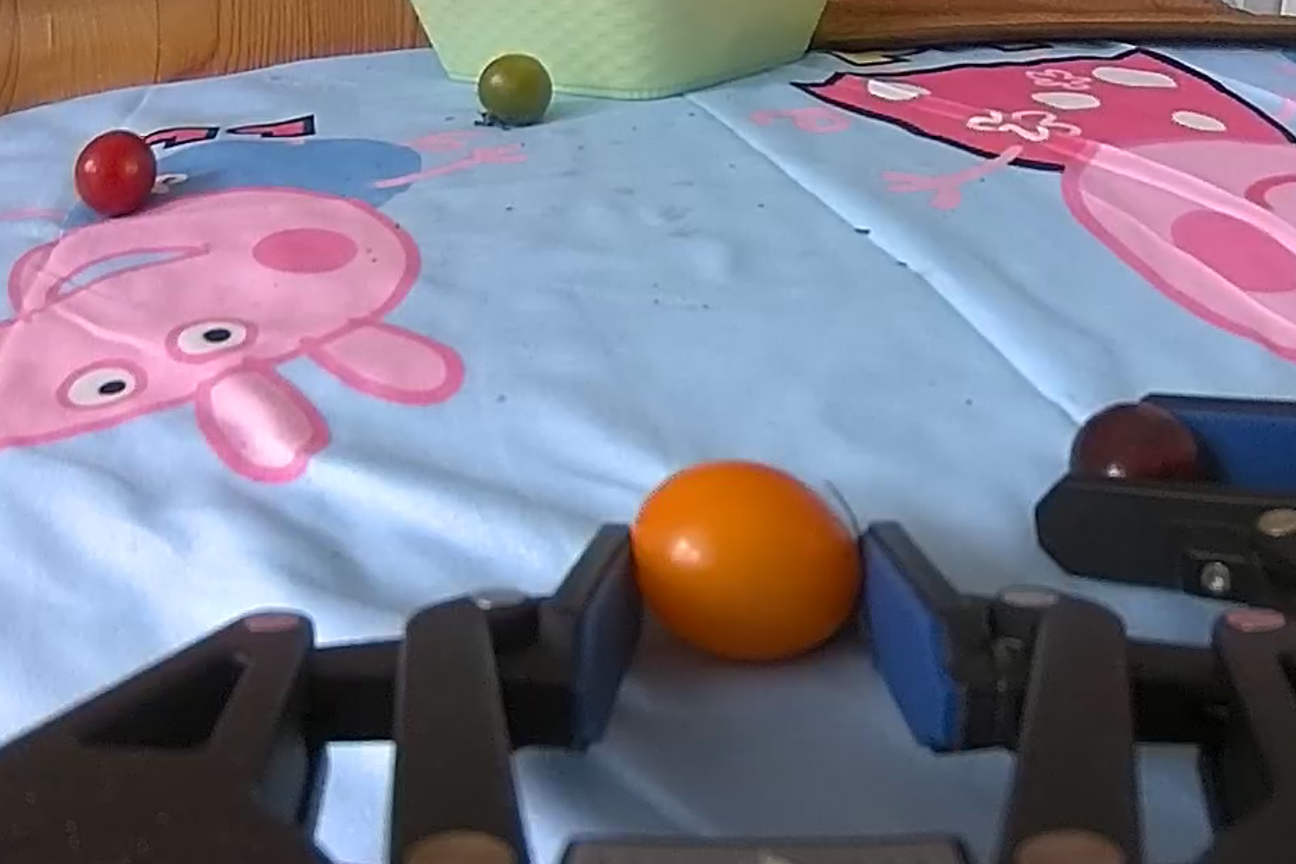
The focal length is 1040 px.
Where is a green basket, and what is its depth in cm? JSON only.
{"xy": [735, 7], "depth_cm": 41.2}
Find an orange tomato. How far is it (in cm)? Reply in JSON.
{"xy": [750, 570], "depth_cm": 13.7}
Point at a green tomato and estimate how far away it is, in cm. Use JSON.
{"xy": [512, 88], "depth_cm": 36.6}
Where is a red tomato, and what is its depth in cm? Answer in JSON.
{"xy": [118, 164], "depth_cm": 28.9}
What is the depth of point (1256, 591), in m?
0.139
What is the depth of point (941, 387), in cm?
22.2
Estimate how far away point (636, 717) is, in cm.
14.2
